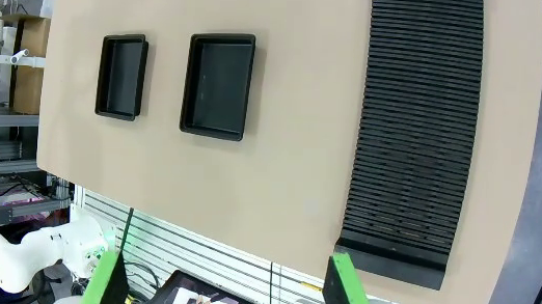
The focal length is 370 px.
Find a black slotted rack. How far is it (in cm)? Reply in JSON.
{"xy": [414, 145], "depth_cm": 49.1}
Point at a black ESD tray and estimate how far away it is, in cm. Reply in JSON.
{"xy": [216, 91], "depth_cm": 69.9}
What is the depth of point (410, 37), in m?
0.481
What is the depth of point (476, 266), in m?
0.457
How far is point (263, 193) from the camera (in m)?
0.658
